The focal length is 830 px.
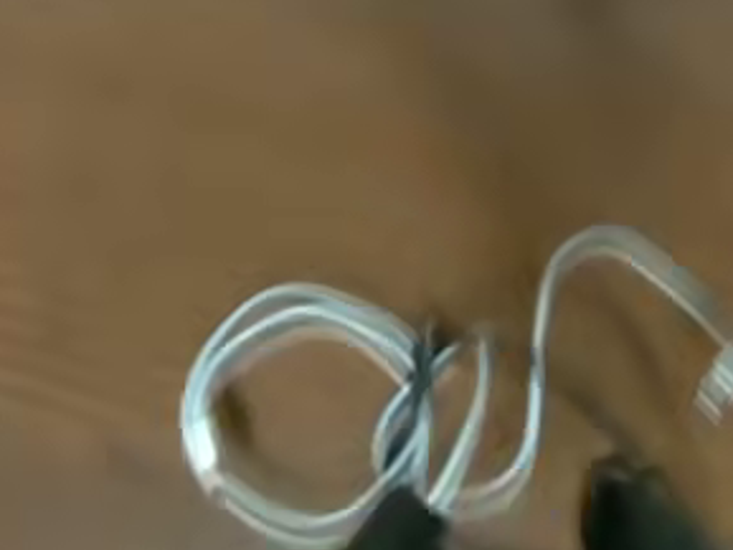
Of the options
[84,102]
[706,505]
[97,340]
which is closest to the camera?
[706,505]

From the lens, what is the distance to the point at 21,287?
1.206 feet

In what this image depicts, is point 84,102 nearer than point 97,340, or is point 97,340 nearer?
point 97,340

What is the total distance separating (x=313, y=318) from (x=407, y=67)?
12.3cm

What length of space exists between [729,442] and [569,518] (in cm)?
7.6

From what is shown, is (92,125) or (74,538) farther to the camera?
(92,125)

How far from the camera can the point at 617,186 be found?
0.360m

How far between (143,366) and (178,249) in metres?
0.050

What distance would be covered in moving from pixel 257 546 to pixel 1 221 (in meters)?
0.172

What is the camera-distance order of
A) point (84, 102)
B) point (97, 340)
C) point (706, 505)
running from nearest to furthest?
point (706, 505)
point (97, 340)
point (84, 102)

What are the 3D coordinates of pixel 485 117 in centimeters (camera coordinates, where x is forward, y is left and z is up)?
(37.1, -5.5, 7.2)

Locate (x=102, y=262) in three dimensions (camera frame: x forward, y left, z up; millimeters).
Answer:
(368, 107, 6)

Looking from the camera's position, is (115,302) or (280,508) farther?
(115,302)

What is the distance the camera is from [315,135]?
0.374 metres

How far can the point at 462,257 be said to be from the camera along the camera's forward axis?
14.10 inches

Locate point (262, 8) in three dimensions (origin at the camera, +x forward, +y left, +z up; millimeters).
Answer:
(390, 47, 123)

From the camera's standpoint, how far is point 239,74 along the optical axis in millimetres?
383

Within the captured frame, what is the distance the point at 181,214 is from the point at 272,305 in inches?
2.23

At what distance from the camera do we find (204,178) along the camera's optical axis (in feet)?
1.224

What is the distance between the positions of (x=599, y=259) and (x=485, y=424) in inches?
3.44

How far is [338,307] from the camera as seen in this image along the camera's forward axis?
357 millimetres

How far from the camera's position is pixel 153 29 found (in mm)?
390

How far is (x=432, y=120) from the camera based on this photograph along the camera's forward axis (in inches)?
14.66
